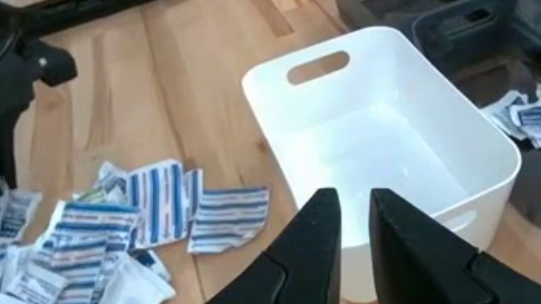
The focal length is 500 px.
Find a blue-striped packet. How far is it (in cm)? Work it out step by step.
Position in the image: (156, 179)
Edge pixels: (134, 206), (183, 201)
Apparent span = √((183 − 134)² + (206 − 201)²) = 49 px
Actual span ≈ 4.3 cm
Depth = focal length × actual span ÷ apparent span = 500 × 4.3 ÷ 49 = 43.9 cm
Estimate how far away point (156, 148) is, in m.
0.48
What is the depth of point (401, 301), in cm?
8.3
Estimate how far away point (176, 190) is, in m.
0.42
